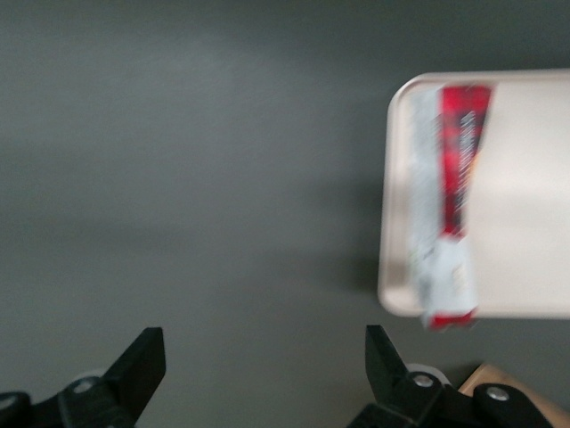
<question>How far away does the spot at pixel (142,407) sit from the point where this was shot in m? Round it.</question>
<answer>Approximately 0.13m</answer>
<question>Checking: how far is the tray located at (525,268) from my camera right now in m? Round it. It may not be in the frame, in which case answer 'None'.</question>
<answer>Approximately 0.39m</answer>
<question>The spot at pixel (31,153) is how far from the spot at pixel (319,312) in m? Round it.</question>
<answer>Approximately 0.39m</answer>
